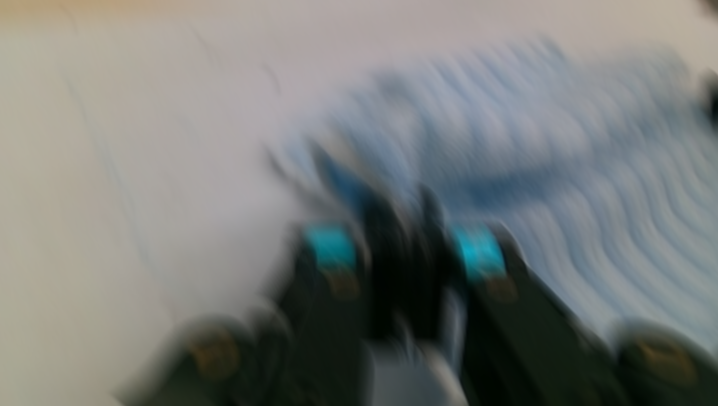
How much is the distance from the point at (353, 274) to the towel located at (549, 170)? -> My estimate is 13 centimeters.
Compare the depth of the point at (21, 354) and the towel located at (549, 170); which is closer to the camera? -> The point at (21, 354) is closest.
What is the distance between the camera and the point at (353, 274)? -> It's about 7 centimeters away.
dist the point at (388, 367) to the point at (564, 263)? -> Somewhere around 9 centimeters.
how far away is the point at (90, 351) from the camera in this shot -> Somewhere near 11 centimeters.
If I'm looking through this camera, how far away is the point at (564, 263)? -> Approximately 15 centimeters.
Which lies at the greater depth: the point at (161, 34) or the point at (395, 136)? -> The point at (161, 34), by depth.
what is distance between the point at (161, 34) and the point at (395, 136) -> 18 centimeters or so.
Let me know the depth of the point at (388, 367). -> Estimated at 12 centimeters.
